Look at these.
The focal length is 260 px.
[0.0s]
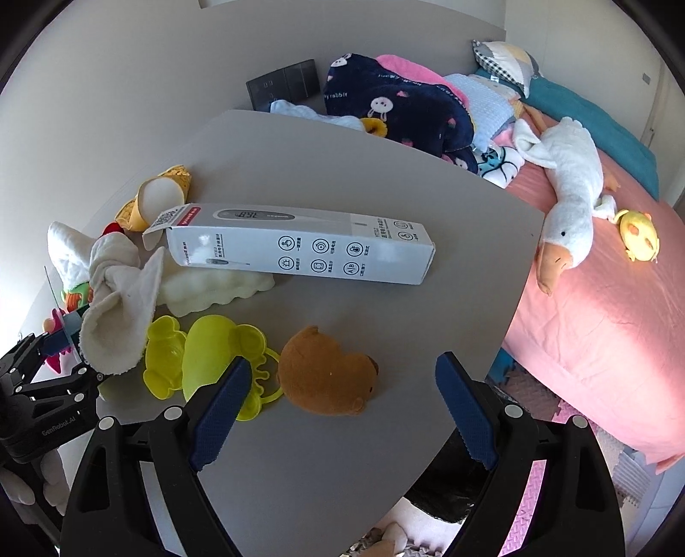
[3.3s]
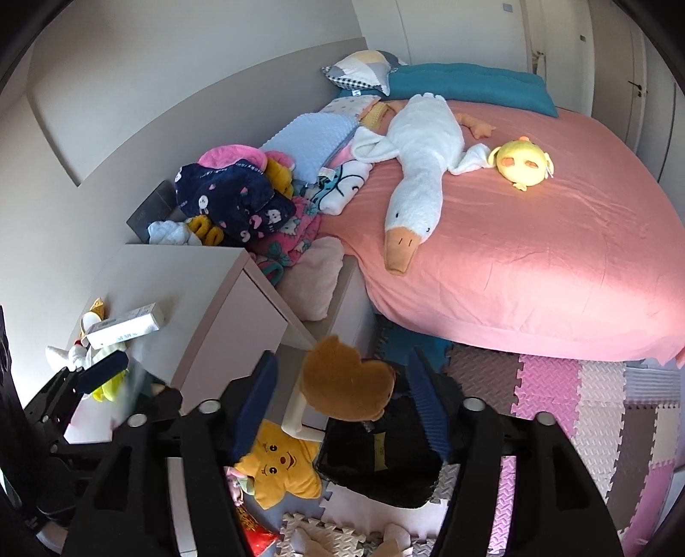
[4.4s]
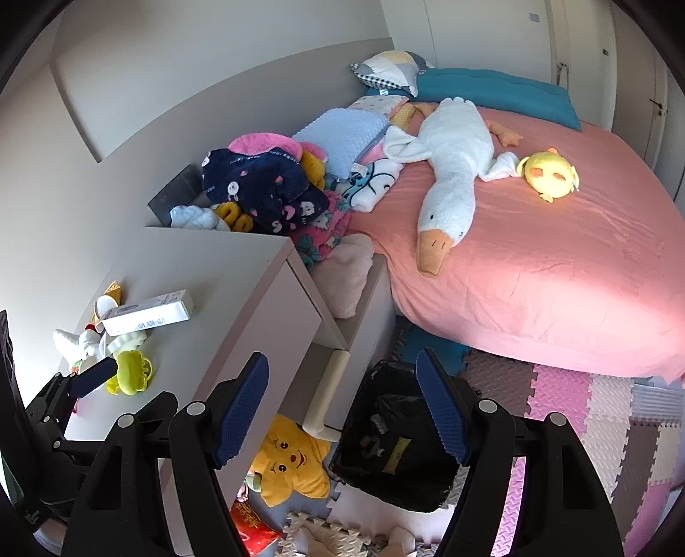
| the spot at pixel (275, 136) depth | 0.590 metres |
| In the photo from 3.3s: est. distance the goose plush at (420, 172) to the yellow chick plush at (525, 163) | 0.359 metres |
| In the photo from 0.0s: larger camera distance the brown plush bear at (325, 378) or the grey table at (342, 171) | the grey table |
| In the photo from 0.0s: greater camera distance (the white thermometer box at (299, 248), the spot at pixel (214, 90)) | the spot at pixel (214, 90) |
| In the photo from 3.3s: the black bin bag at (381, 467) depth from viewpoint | 0.689 metres |
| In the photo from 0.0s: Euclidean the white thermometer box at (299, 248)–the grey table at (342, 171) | 0.124 metres |
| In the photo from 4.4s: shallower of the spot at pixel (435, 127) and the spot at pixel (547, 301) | the spot at pixel (547, 301) |
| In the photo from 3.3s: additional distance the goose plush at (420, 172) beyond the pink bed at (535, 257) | 0.110 metres |
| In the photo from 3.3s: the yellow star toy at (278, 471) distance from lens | 0.696 metres |
